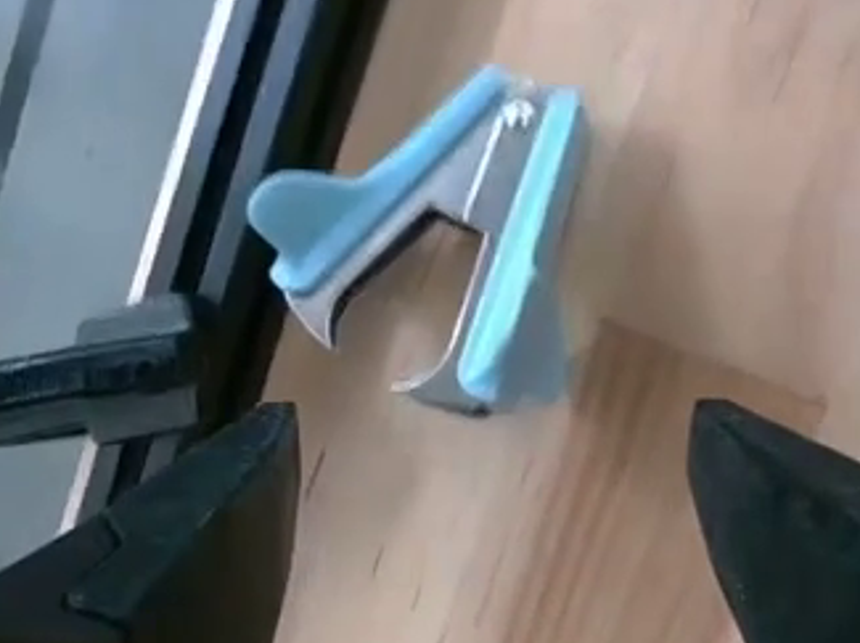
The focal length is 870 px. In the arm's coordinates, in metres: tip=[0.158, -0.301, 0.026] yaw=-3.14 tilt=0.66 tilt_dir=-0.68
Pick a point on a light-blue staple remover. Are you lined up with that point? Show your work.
Light-blue staple remover: at (527, 234)
Going straight down, the gripper lands at: (612, 405)
Offset right in the picture ≈ -0.006 m
Offset up in the picture ≈ 0.027 m
Picture right, in the arm's axes = (cos(yaw), sin(yaw)) = (cos(-3.14), sin(-3.14)) = (-1.000, -0.002)
Picture up, in the arm's axes = (-sin(yaw), cos(yaw)) = (0.002, -1.000)
Move = offset right * picture right + offset up * picture up = -0.006 * (-1.000, -0.002) + 0.027 * (0.002, -1.000) = (0.006, -0.027) m
Target = tip + move = (0.158, -0.301) + (0.006, -0.027) = (0.164, -0.328) m
Distance to move = sqrt(0.006^2 + (-0.027)^2) = 0.028 m
Lined up (within 0.02 m)? 0.028 >= 0.02, so no
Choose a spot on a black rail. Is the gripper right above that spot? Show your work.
Black rail: at (268, 101)
Going straight down, the gripper lands at: (612, 405)
Offset right in the picture ≈ -0.057 m
Offset up in the picture ≈ 0.053 m
Picture right, in the arm's axes = (cos(yaw), sin(yaw)) = (cos(-3.14), sin(-3.14)) = (-1.000, -0.002)
Picture up, in the arm's axes = (-sin(yaw), cos(yaw)) = (0.002, -1.000)
Move = offset right * picture right + offset up * picture up = -0.057 * (-1.000, -0.002) + 0.053 * (0.002, -1.000) = (0.057, -0.053) m
Target = tip + move = (0.158, -0.301) + (0.057, -0.053) = (0.215, -0.354) m
Distance to move = sqrt(0.057^2 + (-0.053)^2) = 0.078 m
Lined up (within 0.02 m)? 0.078 >= 0.02, so no
